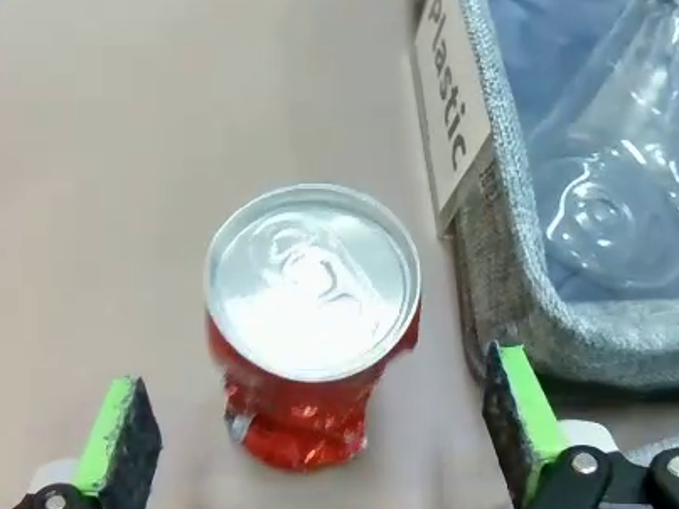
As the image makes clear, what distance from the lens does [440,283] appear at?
0.269 metres

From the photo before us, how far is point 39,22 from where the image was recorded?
1.200 ft

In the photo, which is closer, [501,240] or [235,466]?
[501,240]

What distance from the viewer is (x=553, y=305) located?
165mm

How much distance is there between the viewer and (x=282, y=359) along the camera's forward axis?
13.3 centimetres

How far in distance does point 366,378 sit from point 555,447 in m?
0.053

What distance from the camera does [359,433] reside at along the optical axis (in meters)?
0.210

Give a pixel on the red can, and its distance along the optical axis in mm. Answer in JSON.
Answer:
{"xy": [310, 327], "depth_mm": 136}

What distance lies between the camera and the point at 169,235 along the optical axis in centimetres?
28.6

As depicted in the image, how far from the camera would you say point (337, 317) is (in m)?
0.138

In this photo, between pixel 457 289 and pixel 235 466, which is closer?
pixel 235 466

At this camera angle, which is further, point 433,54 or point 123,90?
point 123,90

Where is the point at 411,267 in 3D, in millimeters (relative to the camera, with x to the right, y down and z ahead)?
(17, 3, 144)

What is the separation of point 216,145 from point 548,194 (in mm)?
168

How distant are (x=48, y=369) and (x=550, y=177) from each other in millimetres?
252

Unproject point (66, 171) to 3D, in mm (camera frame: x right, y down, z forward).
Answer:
(-148, -44, 307)

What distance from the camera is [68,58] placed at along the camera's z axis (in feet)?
1.138

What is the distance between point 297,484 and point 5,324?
160 mm
